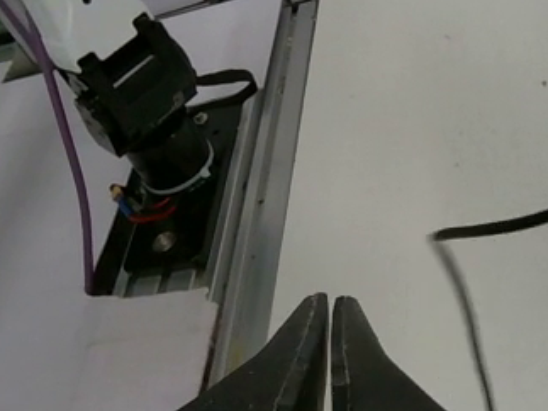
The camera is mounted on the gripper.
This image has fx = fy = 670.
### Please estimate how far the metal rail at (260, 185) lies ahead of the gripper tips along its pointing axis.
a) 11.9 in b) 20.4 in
a) 11.9 in

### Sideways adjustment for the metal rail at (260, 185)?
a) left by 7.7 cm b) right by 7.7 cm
a) left by 7.7 cm

